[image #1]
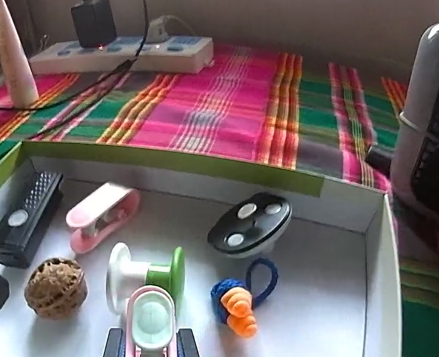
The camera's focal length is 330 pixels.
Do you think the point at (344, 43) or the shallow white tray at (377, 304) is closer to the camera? The shallow white tray at (377, 304)
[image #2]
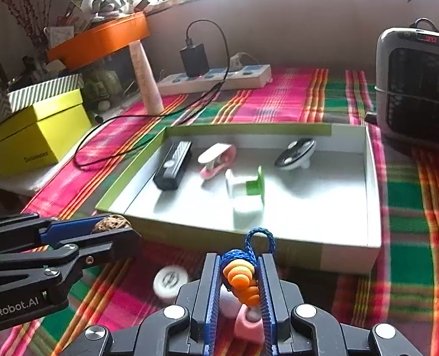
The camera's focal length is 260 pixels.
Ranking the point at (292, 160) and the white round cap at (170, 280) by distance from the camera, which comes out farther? The point at (292, 160)
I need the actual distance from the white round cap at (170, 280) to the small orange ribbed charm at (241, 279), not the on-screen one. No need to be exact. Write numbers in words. Nine centimetres
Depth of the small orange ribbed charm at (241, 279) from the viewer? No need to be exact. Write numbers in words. Ten centimetres
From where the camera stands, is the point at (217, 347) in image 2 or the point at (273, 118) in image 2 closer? The point at (217, 347) in image 2
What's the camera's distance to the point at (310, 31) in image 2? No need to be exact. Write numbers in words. Forty-nine centimetres
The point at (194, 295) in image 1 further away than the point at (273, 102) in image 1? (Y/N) N
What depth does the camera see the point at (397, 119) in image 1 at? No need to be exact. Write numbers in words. Thirty-two centimetres
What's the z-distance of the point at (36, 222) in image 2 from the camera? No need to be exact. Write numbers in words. Fifteen centimetres
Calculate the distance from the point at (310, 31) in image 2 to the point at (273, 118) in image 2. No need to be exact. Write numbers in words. Thirty-two centimetres
